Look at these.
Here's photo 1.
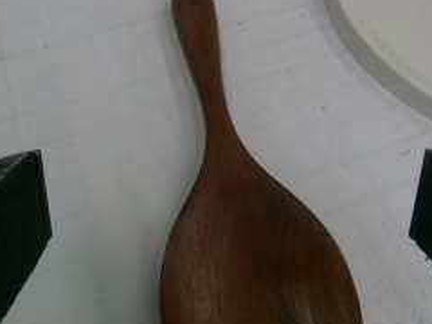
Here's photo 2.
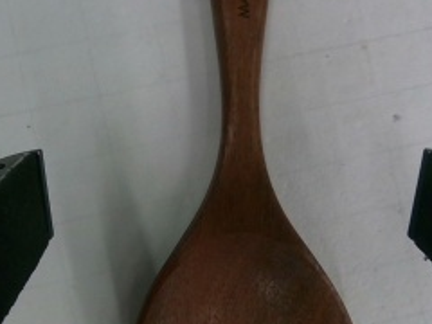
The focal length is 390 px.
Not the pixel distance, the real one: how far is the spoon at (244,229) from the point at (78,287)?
0.060 meters

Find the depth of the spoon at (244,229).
0.122 meters

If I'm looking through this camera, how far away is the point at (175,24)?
0.132 meters

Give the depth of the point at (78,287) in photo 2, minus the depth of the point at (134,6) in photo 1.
-0.092 meters

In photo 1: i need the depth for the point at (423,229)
0.095 meters

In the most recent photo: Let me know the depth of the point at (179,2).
0.132 meters

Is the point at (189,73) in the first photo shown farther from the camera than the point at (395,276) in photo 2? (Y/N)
Y

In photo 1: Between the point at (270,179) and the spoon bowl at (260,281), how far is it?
0.042 meters

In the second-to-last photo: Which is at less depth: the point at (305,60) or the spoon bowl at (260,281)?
the spoon bowl at (260,281)

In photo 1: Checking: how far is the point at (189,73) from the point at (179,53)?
0.015 meters

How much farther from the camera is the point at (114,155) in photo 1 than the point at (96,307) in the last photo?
0.050 meters

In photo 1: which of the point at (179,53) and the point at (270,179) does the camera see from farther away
the point at (179,53)

